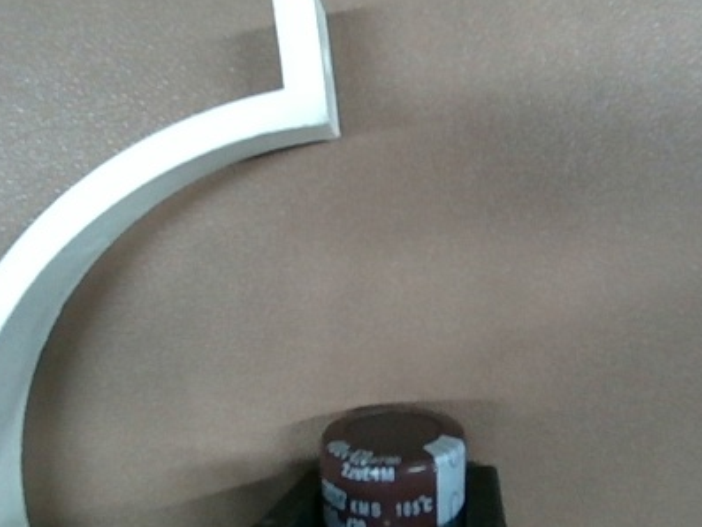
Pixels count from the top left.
Measured point to point, pixel (508, 191) and the white curved bracket seen at (15, 305) are 0.097 meters apart.
The real-world distance between pixel (253, 480) and pixel (520, 32) is approximately 0.114 meters.
In this image, the depth of pixel (297, 471) is roughly 0.156 meters.
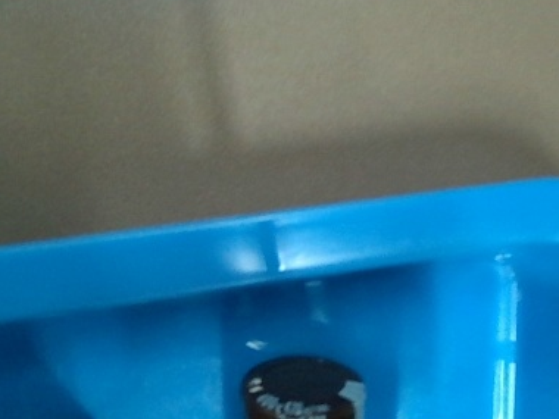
Measured point to point, pixel (115, 125) and pixel (346, 171) are 0.056 meters apart.
The real-world distance between pixel (318, 58) and pixel (18, 253) is approximately 0.079 meters.
In this image, the depth of pixel (115, 125) is roughly 0.133 meters.
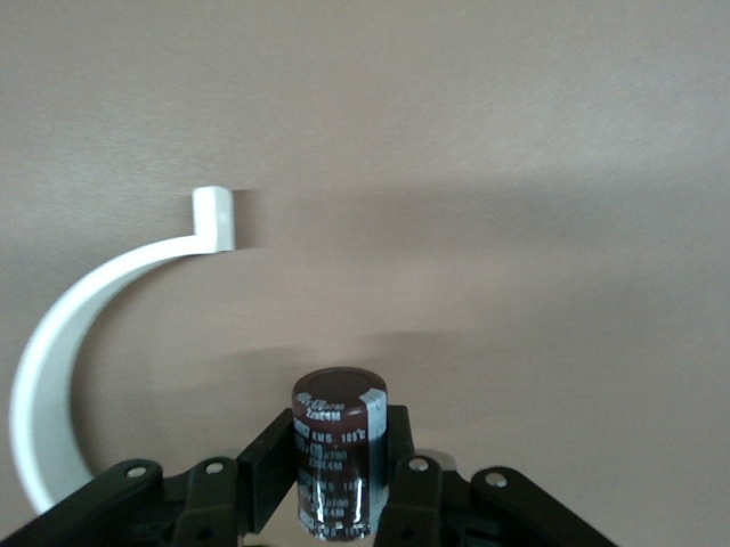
Measured point to point, the dark brown capacitor seen at (339, 446) and pixel (233, 431) are 0.099 meters apart.
The real-world distance between pixel (468, 498) and pixel (689, 196) is approximately 0.179 meters.
In this image, the depth of the dark brown capacitor seen at (339, 446) is roughly 0.124 meters.
